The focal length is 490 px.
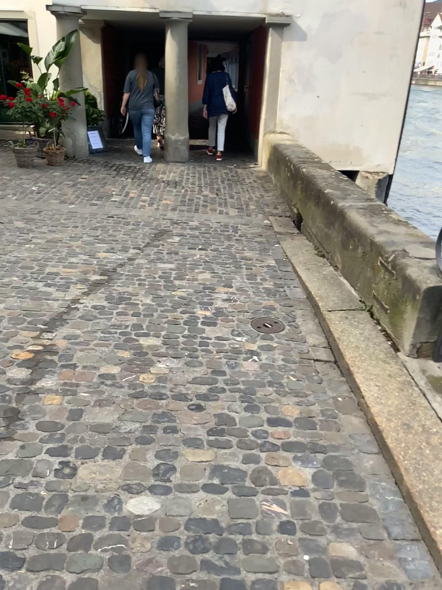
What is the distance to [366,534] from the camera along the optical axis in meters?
1.77

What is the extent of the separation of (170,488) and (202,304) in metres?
1.72

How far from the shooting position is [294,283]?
395cm

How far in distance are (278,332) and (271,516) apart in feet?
4.93

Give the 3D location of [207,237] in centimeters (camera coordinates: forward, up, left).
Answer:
(492, 51, 13)

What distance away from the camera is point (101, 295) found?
137 inches

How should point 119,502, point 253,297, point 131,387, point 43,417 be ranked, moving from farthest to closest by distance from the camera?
point 253,297 > point 131,387 > point 43,417 > point 119,502

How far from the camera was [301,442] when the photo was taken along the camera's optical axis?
221 cm

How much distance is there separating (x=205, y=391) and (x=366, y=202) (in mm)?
2480

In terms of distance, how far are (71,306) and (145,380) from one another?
3.32 feet

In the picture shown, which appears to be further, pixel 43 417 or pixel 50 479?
pixel 43 417

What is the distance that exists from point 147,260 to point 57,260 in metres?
0.74

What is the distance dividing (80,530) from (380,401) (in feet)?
4.92

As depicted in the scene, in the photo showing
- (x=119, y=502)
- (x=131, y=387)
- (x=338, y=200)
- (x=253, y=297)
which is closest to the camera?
(x=119, y=502)

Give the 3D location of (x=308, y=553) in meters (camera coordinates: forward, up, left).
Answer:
(1.67, -0.91, -0.30)

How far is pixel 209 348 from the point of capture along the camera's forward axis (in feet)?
9.63

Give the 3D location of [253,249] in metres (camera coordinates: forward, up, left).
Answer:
(4.70, 0.38, -0.32)

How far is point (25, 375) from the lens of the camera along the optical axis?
8.27 ft

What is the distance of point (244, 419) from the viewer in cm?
234

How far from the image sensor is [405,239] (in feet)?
11.0

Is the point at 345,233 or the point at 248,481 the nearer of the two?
the point at 248,481

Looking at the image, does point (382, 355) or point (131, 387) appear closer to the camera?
point (131, 387)

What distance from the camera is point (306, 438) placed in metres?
2.24
